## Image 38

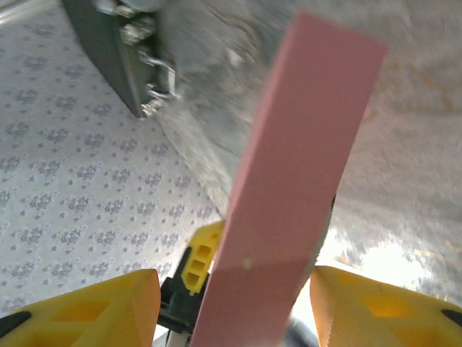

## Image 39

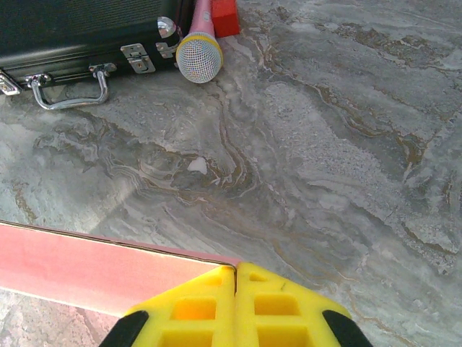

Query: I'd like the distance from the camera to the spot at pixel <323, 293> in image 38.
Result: Relative to the camera, the spot at pixel <323, 293> in image 38 sits at a depth of 7.9 centimetres.
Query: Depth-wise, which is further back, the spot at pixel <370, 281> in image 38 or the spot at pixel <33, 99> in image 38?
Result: Between the spot at pixel <370, 281> in image 38 and the spot at pixel <33, 99> in image 38, the object deeper in the scene is the spot at pixel <33, 99> in image 38.
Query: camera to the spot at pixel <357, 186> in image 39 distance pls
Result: The distance from the camera to the spot at pixel <357, 186> in image 39 comes out to 24.6 centimetres.
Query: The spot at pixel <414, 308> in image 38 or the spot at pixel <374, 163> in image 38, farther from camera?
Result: Out of the spot at pixel <414, 308> in image 38 and the spot at pixel <374, 163> in image 38, the one further from the camera is the spot at pixel <374, 163> in image 38.
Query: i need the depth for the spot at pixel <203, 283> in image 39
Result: The distance from the camera to the spot at pixel <203, 283> in image 39 is 7.8 centimetres.
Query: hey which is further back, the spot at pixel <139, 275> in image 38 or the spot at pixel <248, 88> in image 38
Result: From the camera's viewpoint, the farther of the spot at pixel <139, 275> in image 38 and the spot at pixel <248, 88> in image 38 is the spot at pixel <248, 88> in image 38.
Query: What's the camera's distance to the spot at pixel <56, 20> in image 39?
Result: From the look of it, the spot at pixel <56, 20> in image 39 is 34.4 centimetres from the camera.
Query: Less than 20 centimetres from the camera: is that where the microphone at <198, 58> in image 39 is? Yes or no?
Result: no
